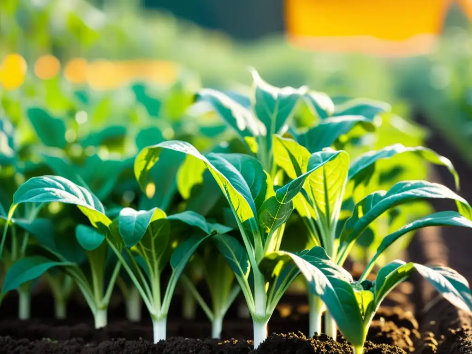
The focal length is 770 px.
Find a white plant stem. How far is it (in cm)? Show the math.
Pixel: (315, 314)
Opposite edges: (314, 334), (315, 295)
Size in pixels = sqrt((315 - 314)**2 + (334 - 295)**2) = 39 px
Actual size ~ 4.5 cm
Distance = focal length * actual size / size in pixels = 770 * 4.5 / 39 = 88.8 cm
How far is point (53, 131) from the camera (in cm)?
115.7
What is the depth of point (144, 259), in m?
0.876
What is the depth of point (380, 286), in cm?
78.1
